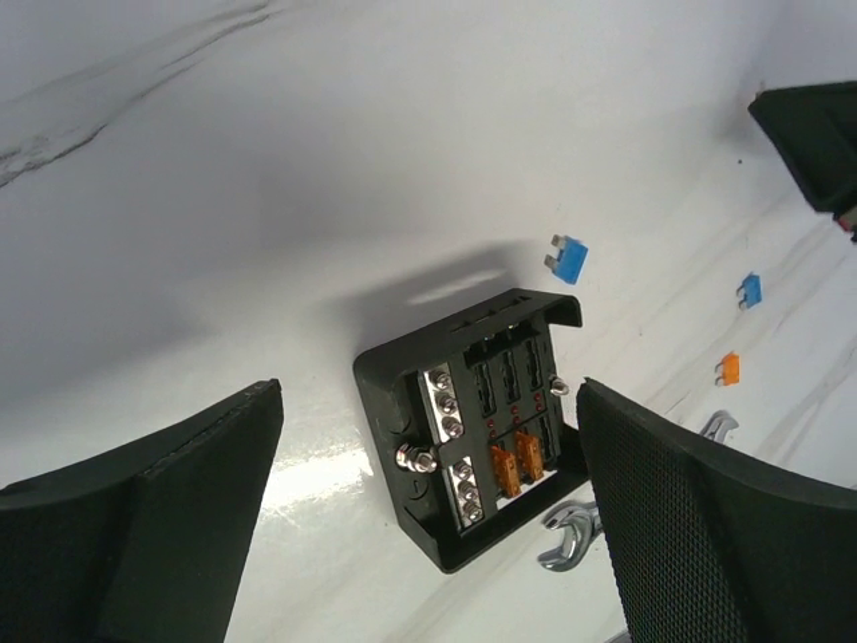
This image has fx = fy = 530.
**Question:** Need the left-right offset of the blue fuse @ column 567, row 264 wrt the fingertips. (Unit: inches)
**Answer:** right by 2.8 in

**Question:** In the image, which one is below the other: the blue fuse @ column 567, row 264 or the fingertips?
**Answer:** the fingertips

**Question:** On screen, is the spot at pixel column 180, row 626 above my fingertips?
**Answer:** no

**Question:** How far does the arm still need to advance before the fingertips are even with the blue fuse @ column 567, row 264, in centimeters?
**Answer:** approximately 9.5 cm

